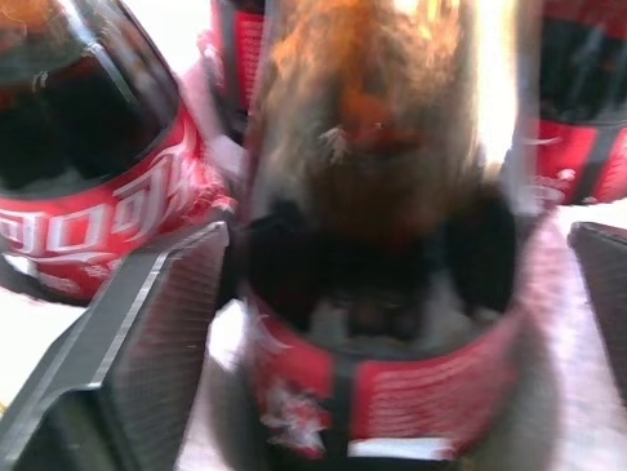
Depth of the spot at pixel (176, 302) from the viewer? 0.074 m from the camera.
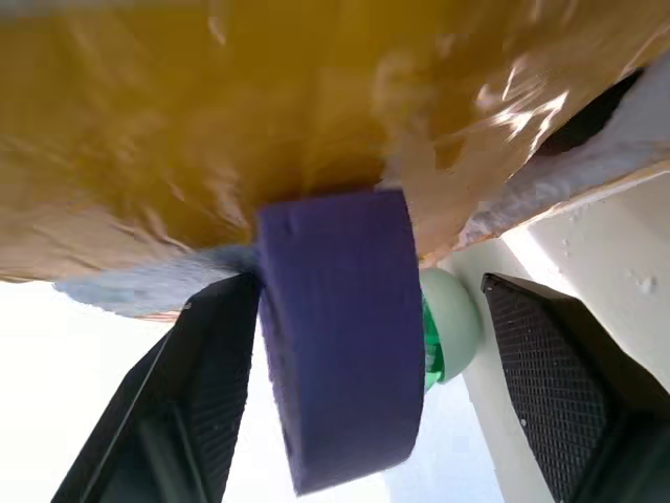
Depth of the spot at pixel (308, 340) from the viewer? 0.070 m from the camera.
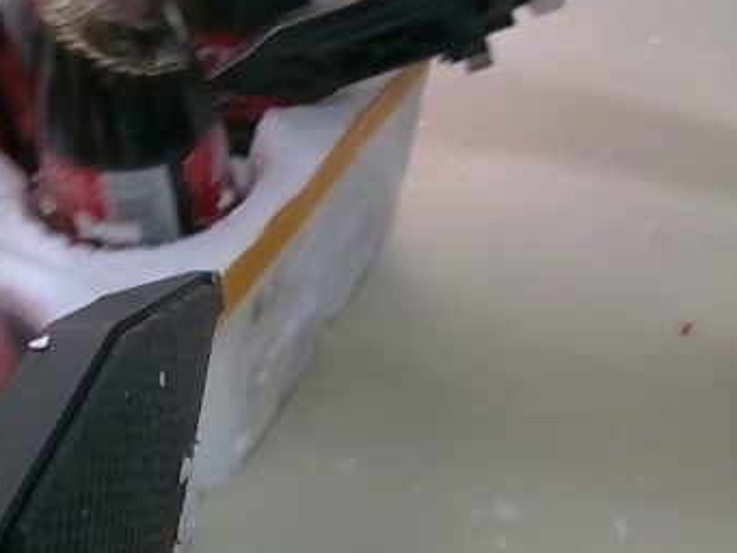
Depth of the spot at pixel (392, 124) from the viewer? 0.298 m from the camera.
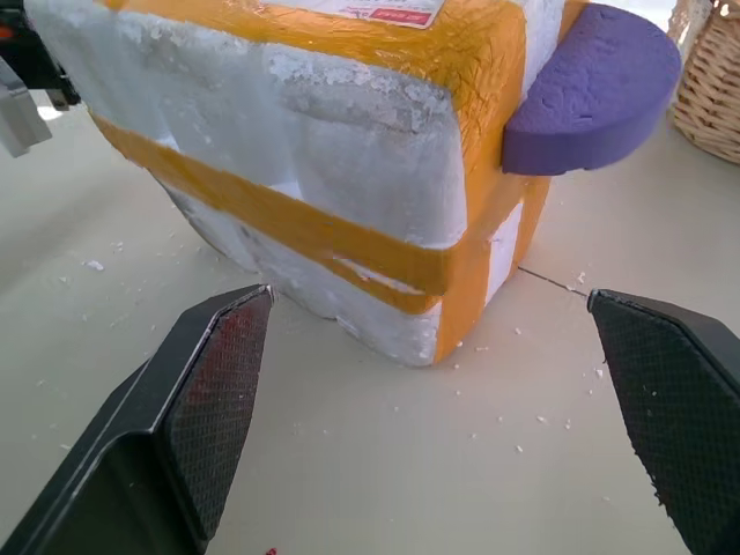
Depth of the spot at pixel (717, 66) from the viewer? 0.346 m from the camera.
